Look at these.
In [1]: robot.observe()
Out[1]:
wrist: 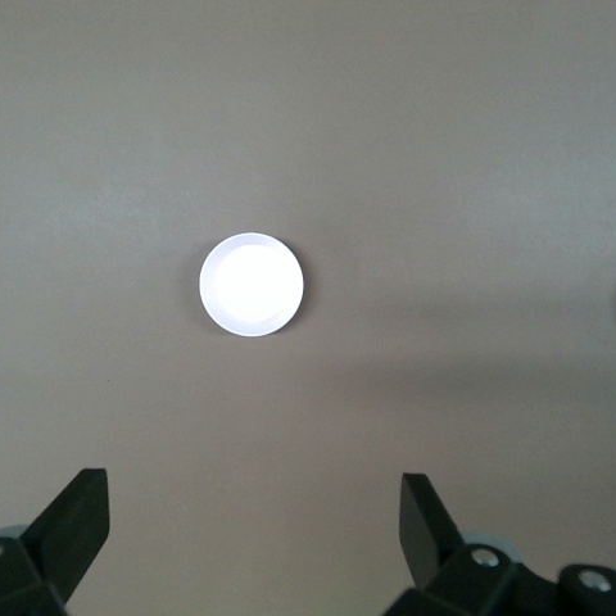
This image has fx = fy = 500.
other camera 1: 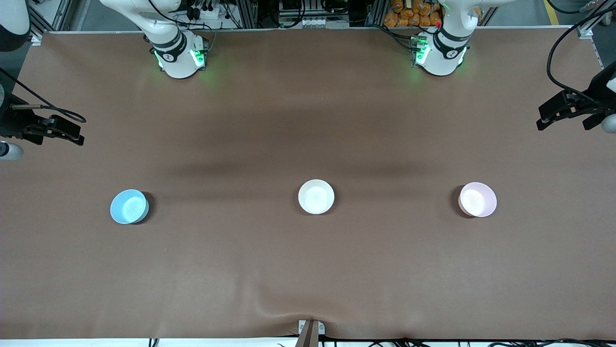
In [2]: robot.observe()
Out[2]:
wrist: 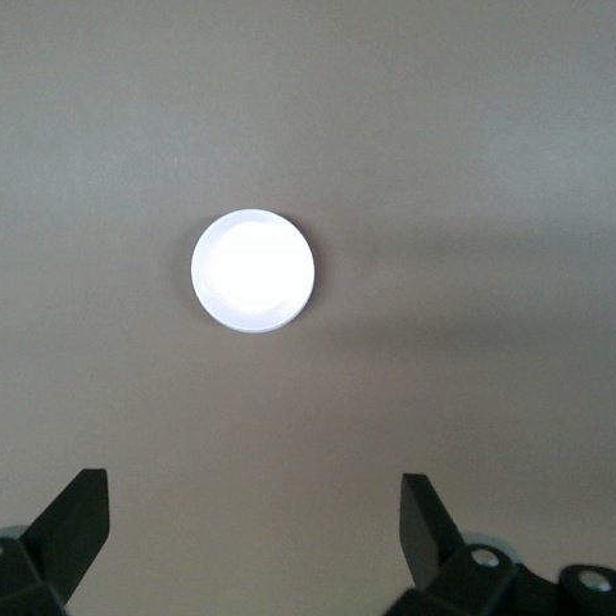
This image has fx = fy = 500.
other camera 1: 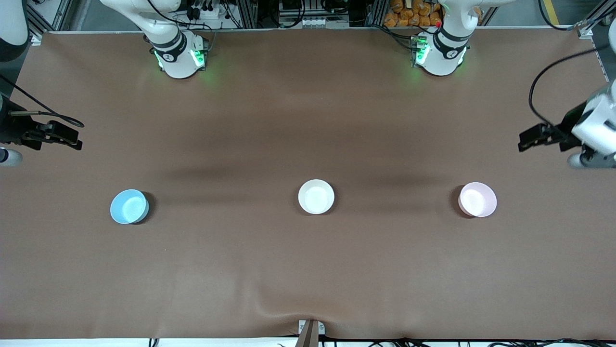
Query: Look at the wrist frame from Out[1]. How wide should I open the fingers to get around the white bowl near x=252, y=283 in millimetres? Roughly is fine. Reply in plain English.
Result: To fit around the white bowl near x=252, y=283, the fingers should spread 126 millimeters.
